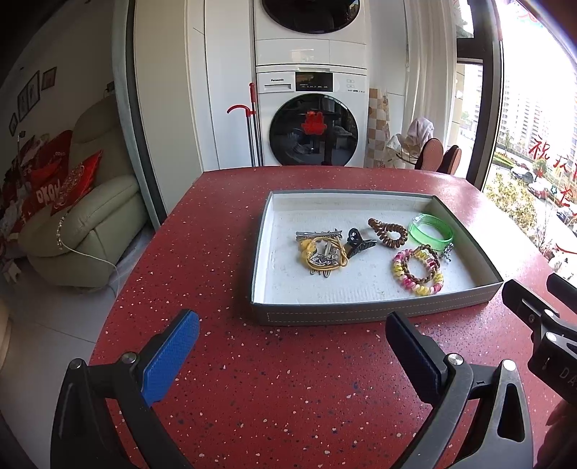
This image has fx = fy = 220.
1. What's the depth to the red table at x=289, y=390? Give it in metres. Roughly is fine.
0.15 m
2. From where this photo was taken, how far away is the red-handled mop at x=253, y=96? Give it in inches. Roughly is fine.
31 in
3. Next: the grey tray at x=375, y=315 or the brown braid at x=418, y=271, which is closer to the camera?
The grey tray
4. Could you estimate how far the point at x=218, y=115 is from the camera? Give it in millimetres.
1017 mm
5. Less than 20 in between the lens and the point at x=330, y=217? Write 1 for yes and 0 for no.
1
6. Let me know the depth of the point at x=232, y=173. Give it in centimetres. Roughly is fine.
50 cm
